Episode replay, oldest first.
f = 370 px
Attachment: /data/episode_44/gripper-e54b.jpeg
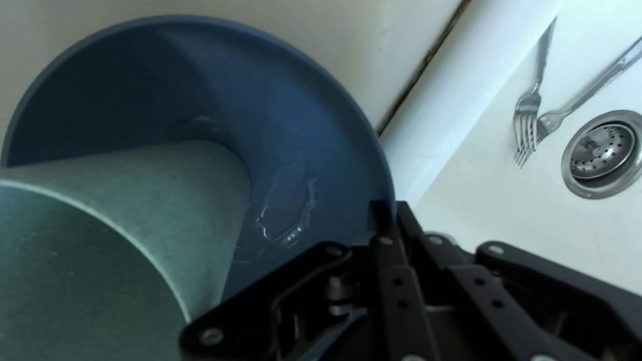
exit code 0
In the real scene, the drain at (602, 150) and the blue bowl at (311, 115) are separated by 45 cm, point to point.
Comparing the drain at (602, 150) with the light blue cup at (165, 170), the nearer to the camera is the light blue cup.
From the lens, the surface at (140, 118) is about 18 cm away.
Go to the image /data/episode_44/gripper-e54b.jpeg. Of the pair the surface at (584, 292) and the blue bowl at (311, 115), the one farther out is the blue bowl at (311, 115).
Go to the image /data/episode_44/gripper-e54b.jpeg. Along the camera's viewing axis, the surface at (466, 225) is 46 cm out.
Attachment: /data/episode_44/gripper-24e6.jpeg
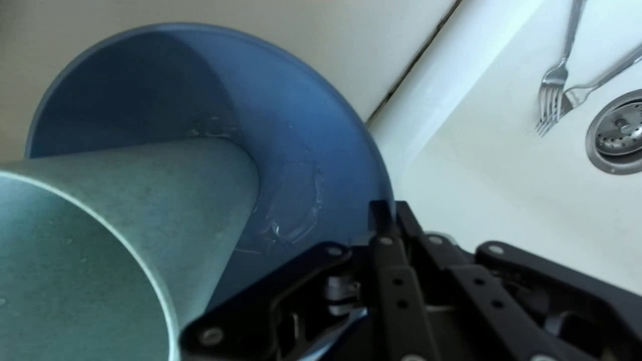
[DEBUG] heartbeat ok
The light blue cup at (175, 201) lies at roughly 12 cm from the camera.
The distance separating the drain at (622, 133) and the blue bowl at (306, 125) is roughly 48 cm.
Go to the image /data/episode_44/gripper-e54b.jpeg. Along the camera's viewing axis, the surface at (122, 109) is 18 cm out.
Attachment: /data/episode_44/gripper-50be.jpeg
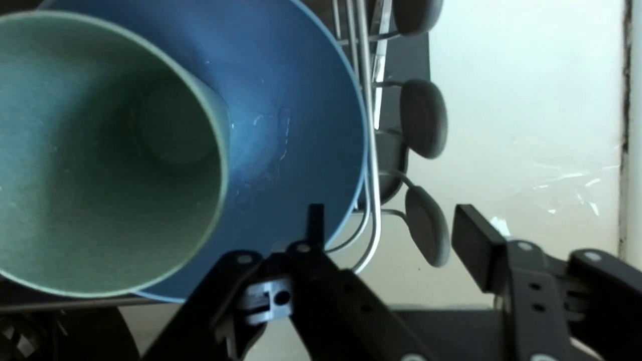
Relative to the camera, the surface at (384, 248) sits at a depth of 34 cm.
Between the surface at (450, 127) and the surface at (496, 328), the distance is 24 cm.
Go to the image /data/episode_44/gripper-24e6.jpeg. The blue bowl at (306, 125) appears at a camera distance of 19 cm.
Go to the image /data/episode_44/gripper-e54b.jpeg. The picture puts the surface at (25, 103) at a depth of 15 cm.
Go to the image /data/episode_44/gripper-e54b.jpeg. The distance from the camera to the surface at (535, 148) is 42 cm.
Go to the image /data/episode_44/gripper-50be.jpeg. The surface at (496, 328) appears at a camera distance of 9 cm.
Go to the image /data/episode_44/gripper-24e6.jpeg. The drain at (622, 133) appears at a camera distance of 47 cm.
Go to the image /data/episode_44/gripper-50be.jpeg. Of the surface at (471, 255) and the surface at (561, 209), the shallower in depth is the surface at (471, 255).
